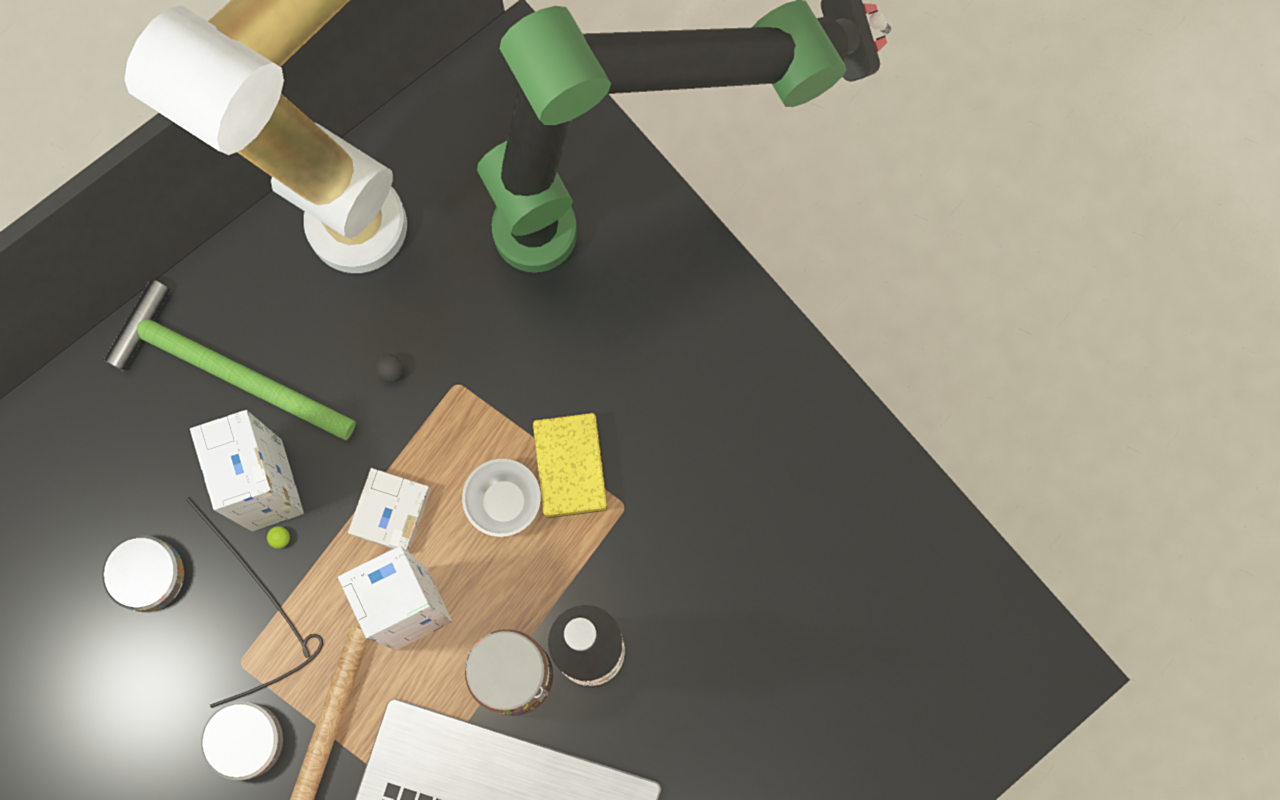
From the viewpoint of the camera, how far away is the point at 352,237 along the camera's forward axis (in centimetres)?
182.4

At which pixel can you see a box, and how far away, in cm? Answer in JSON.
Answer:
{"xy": [246, 471], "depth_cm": 173.5}

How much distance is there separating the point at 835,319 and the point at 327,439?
113.3cm

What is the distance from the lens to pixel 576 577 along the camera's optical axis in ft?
6.17

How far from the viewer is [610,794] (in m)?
1.81

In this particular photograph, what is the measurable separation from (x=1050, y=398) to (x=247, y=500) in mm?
1508

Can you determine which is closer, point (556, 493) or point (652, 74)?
point (652, 74)

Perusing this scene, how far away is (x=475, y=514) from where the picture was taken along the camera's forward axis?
1880 mm

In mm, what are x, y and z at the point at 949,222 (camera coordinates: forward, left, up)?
(2824, -533, 306)

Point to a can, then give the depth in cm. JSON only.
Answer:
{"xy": [241, 740], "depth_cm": 180.9}

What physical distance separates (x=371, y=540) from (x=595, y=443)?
10.93 inches

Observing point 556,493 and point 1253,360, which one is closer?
point 556,493

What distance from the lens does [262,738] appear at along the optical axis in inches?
71.22

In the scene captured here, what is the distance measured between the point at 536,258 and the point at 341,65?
0.36 m

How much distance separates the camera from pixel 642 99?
2.88 meters

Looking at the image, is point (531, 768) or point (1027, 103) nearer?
point (531, 768)

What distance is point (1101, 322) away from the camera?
2784 millimetres

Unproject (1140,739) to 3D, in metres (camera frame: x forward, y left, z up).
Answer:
(2.636, -0.805, -0.546)

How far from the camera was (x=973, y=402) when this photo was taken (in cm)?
275.6
